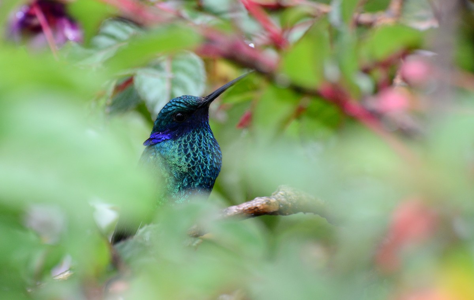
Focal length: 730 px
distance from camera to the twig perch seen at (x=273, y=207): 11.4 inches
